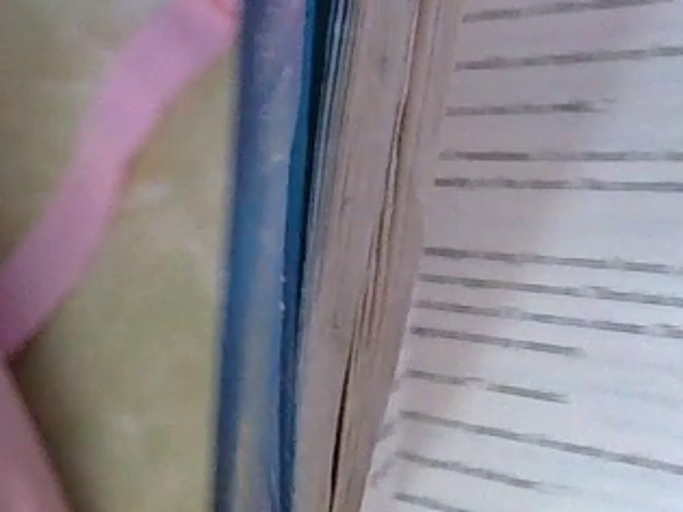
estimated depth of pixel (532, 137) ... 19.1 cm
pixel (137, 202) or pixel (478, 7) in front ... pixel (478, 7)
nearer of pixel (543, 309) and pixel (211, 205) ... pixel (543, 309)
